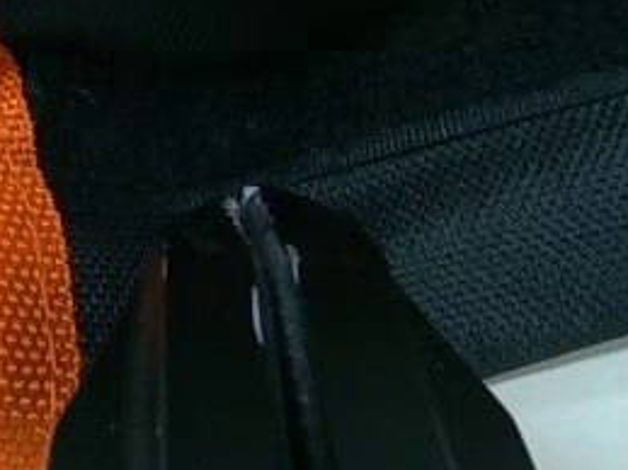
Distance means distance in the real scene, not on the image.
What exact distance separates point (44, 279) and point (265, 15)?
4.0 centimetres

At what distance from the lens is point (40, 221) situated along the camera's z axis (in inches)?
3.71

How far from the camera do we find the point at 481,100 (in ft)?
0.347

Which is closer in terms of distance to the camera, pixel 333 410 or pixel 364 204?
pixel 333 410

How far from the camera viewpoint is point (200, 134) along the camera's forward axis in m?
0.103

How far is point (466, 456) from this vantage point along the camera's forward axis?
0.067m

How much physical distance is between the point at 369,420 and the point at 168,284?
2.3 cm

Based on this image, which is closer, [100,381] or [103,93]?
[100,381]

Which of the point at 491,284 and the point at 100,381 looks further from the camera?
the point at 491,284

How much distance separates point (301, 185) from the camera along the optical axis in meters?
0.102

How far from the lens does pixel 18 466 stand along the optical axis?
0.088 meters

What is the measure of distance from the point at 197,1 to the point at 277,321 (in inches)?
1.74

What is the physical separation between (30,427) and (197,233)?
0.080 feet

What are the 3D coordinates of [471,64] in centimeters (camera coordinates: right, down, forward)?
(1.7, -1.9, 10.8)

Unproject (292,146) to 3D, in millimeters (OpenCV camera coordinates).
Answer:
(-3, -10, 103)

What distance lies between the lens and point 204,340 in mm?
73

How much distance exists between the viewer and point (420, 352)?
74 mm

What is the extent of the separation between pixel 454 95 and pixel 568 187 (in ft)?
0.050

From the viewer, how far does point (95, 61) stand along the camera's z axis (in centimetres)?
10.4

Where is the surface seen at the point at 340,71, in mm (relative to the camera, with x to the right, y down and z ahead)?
(3, -18, 107)
